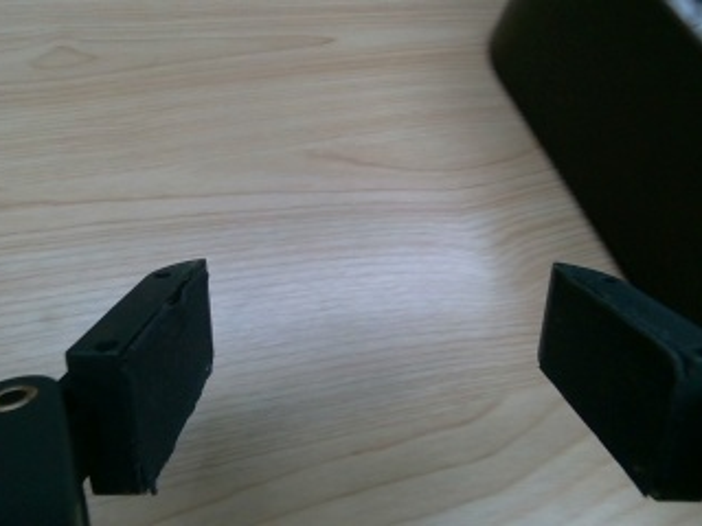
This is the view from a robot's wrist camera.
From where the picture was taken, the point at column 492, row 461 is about 137 mm away.
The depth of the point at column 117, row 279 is 136 mm.
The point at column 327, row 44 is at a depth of 199 mm.
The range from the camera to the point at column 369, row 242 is 159 mm.
